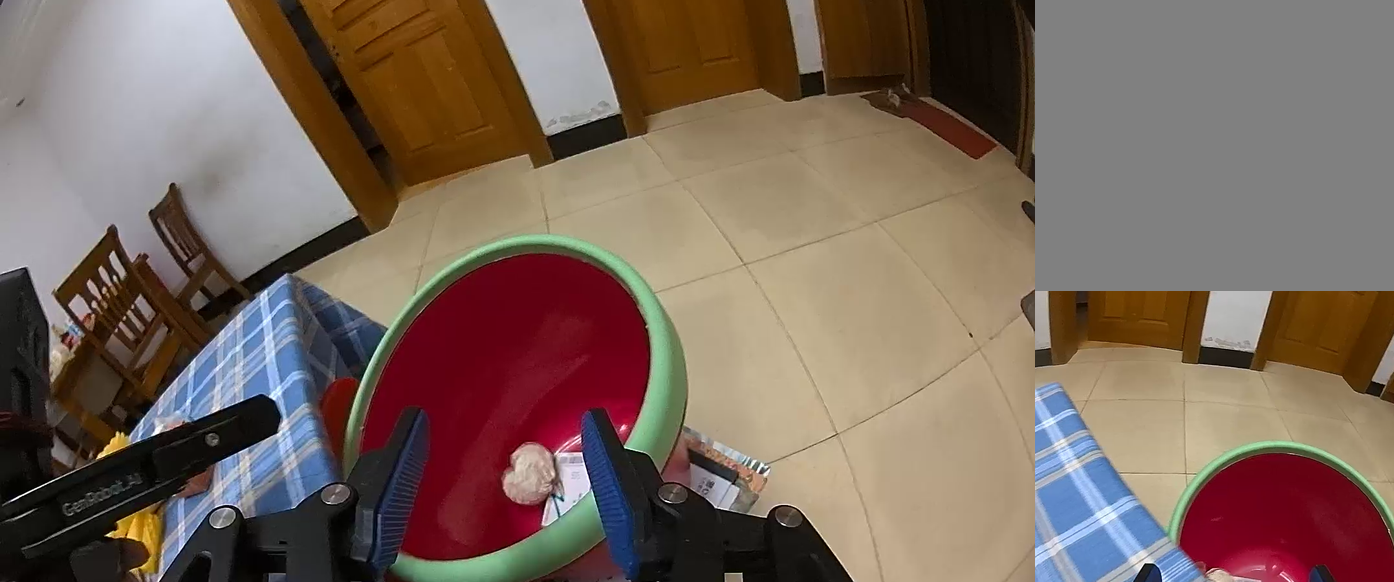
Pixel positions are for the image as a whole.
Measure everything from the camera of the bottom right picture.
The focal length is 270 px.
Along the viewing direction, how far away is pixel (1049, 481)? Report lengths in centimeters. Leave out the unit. 20.4
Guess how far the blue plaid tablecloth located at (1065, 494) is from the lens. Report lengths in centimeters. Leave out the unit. 19.7
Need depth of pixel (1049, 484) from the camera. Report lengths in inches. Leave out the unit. 7.9
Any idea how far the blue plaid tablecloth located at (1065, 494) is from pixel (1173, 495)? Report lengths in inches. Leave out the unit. 28.4
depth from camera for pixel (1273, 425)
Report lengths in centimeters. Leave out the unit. 132.9
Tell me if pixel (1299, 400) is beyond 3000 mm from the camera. No
